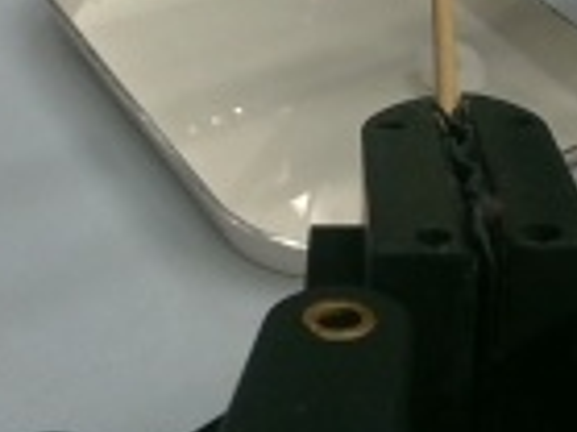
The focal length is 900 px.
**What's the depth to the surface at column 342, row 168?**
around 0.259 m

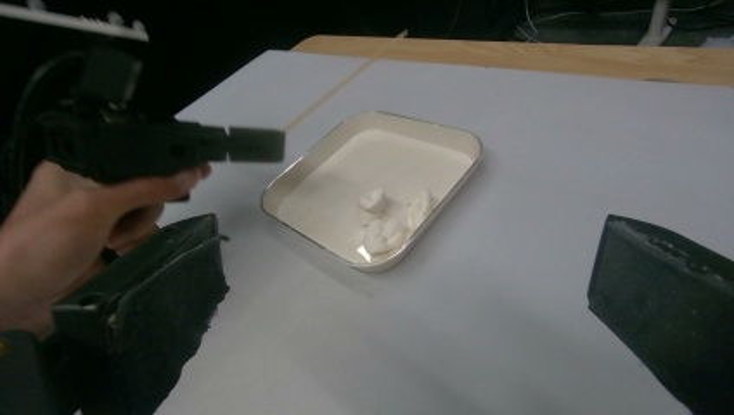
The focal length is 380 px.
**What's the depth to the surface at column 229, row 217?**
around 0.350 m

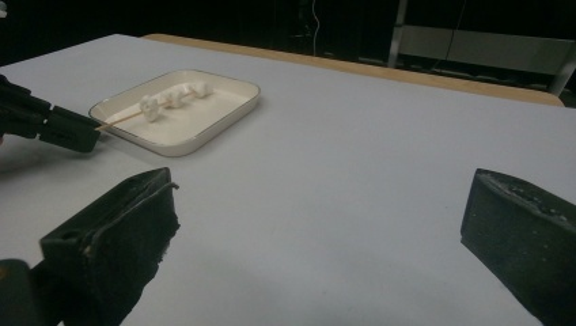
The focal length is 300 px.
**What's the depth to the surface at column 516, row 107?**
around 0.333 m

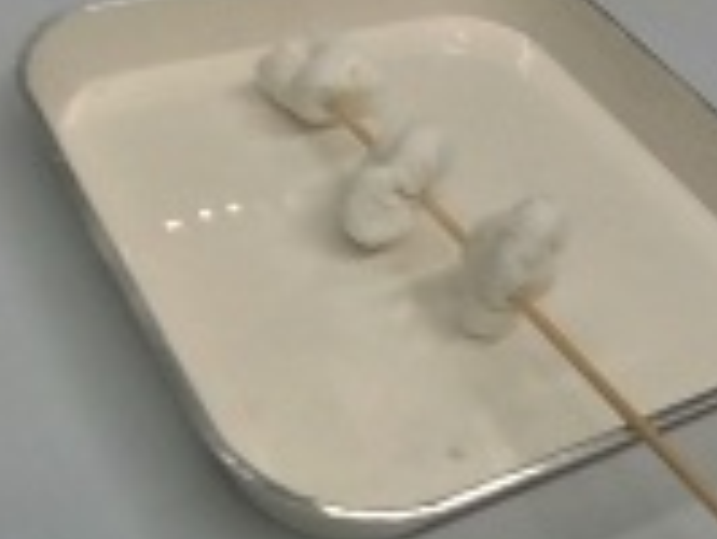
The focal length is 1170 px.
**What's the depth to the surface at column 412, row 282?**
around 0.248 m

